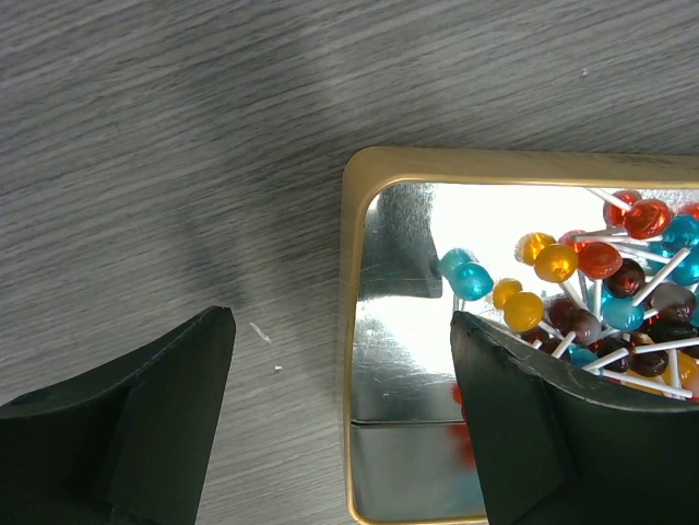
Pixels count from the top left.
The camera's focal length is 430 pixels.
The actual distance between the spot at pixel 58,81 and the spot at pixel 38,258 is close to 59mm.
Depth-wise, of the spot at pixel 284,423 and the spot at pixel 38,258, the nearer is the spot at pixel 38,258.
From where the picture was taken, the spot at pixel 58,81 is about 126mm away.
